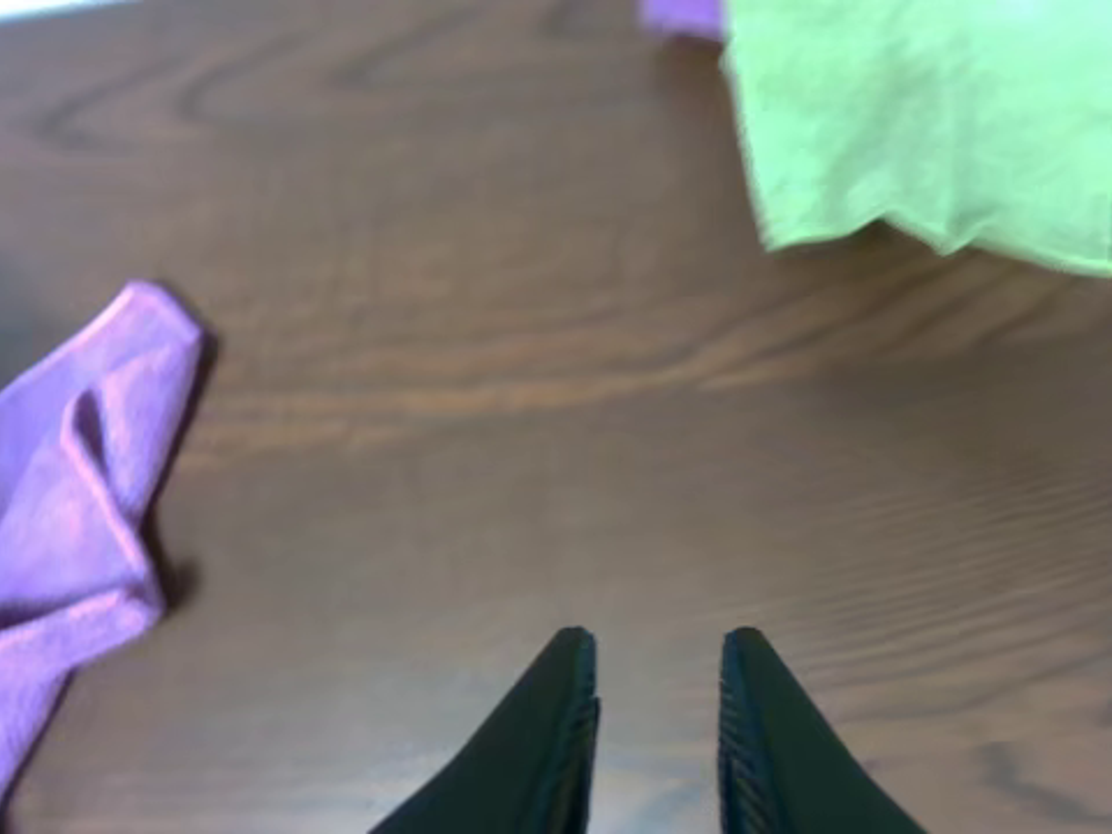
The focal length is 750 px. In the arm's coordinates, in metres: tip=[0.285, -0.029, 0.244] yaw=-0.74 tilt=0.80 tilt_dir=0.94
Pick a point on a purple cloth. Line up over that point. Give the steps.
Purple cloth: at (42, 466)
Spot straight below the gripper: (717, 696)
Offset right in the image ≈ -0.339 m
Offset up in the image ≈ 0.105 m
Image right, in the arm's axes = (cos(yaw), sin(yaw)) = (cos(-0.74), sin(-0.74)) = (0.738, -0.674)
Image up, in the arm's axes = (-sin(yaw), cos(yaw)) = (0.674, 0.738)
Move = offset right × image right + offset up × image up = -0.339 × (0.738, -0.674) + 0.105 × (0.674, 0.738) = (-0.179, 0.306) m
Goal = tip + move = (0.285, -0.029) + (-0.179, 0.306) = (0.106, 0.277) m
Distance to move = √((-0.179)² + 0.306²) = 0.355 m
Lined up to begin with (within 0.02 m)? 0.355 ≥ 0.02, so no
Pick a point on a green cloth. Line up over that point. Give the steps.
Green cloth: at (948, 114)
Spot straight below the gripper: (717, 696)
Offset right in the image ≈ 0.121 m
Offset up in the image ≈ 0.271 m
Image right, in the arm's axes = (cos(yaw), sin(yaw)) = (cos(-0.74), sin(-0.74)) = (0.738, -0.674)
Image up, in the arm's axes = (-sin(yaw), cos(yaw)) = (0.674, 0.738)
Move = offset right × image right + offset up × image up = 0.121 × (0.738, -0.674) + 0.271 × (0.674, 0.738) = (0.272, 0.118) m
Goal = tip + move = (0.285, -0.029) + (0.272, 0.118) = (0.557, 0.089) m
Distance to move = √(0.272² + 0.118²) = 0.296 m
Lined up to begin with (within 0.02 m)? 0.296 ≥ 0.02, so no
